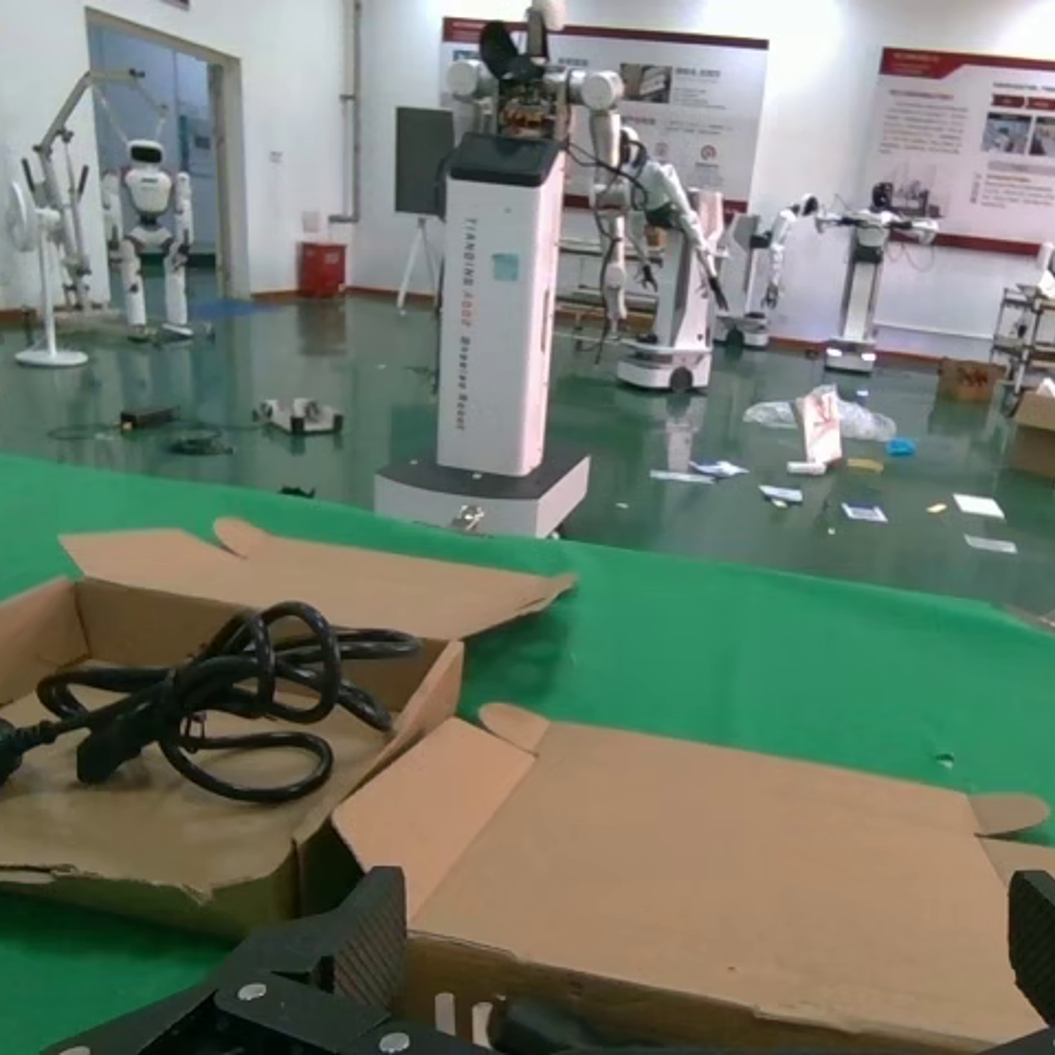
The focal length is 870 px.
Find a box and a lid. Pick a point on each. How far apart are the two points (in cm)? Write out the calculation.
Box: at (150, 847), depth ~ 38.1 cm
Lid: at (361, 587), depth ~ 63.2 cm
Difference across the image ~ 10.1 cm
Depth difference = 63.2 - 38.1 = 25.1 cm
Total distance = sqrt(difference across the image**2 + depth difference**2) = sqrt(10.1**2 + 25.1**2) = 27.1 cm
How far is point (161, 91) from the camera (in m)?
5.603
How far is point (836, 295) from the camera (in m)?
6.570
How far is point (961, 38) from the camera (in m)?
6.042
